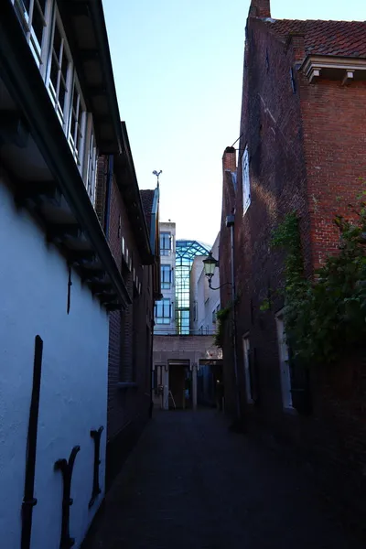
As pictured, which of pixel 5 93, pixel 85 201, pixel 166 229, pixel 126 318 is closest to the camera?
pixel 5 93

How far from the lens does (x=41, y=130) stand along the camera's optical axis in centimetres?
247

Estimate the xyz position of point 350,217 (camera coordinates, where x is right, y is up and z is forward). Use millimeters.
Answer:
(2961, 1008, 8008)

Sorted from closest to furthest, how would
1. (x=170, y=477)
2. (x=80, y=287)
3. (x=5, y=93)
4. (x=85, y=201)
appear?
(x=5, y=93)
(x=85, y=201)
(x=80, y=287)
(x=170, y=477)

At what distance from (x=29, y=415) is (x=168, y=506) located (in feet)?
13.8

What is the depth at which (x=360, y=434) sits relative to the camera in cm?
578

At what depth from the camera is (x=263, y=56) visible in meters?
11.3

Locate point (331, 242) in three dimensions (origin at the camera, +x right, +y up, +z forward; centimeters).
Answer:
(255, 56, 778)

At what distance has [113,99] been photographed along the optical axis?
19.2 feet

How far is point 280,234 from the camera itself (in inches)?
336

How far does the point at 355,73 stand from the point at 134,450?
370 inches

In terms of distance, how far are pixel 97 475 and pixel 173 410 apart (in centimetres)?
2176

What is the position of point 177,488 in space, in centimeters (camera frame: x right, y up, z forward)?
(-8, -345, 733)

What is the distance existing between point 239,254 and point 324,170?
7.01 m

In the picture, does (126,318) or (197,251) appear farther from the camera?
(197,251)

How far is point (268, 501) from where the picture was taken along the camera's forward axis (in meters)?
6.45

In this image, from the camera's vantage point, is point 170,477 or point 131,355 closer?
point 170,477

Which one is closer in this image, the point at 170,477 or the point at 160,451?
the point at 170,477

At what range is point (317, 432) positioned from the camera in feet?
23.9

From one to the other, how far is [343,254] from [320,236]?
2020 mm

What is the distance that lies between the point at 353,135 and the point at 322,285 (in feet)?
13.3

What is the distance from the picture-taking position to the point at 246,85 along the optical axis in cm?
1345

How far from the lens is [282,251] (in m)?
9.16
